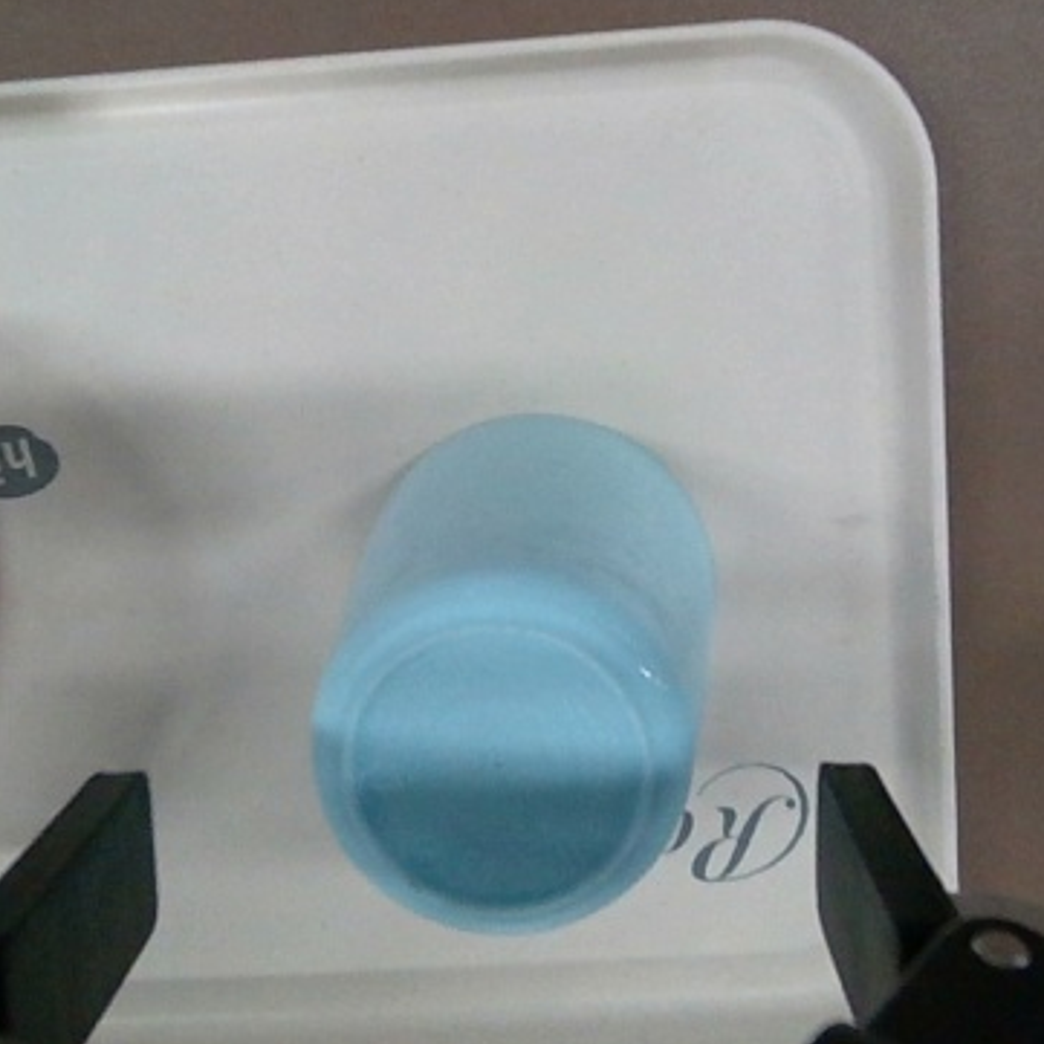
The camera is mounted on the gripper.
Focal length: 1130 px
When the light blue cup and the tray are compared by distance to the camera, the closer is the light blue cup.
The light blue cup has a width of 5.2 cm.
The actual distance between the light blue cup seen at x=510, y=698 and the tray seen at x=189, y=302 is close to 12.4 cm.
